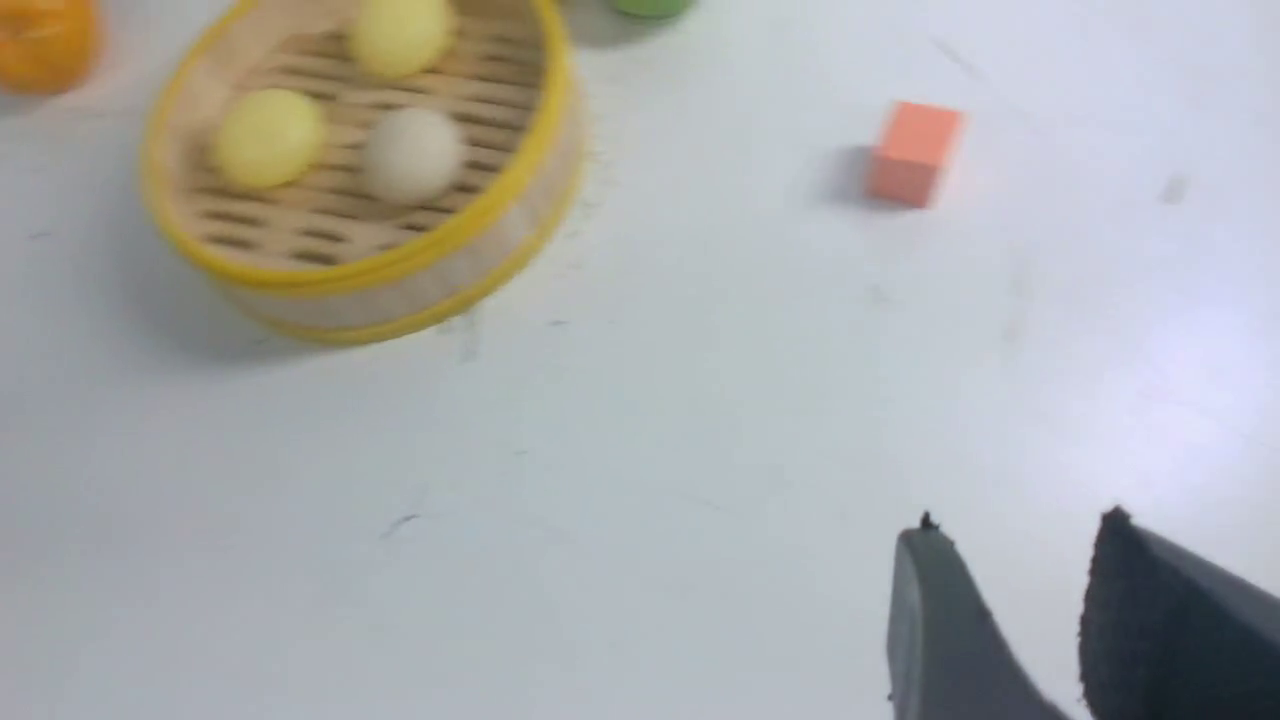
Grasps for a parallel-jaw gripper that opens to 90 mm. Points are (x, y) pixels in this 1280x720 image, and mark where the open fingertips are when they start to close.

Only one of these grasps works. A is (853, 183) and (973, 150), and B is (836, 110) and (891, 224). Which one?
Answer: A

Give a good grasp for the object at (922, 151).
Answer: [[862, 154], [967, 179]]

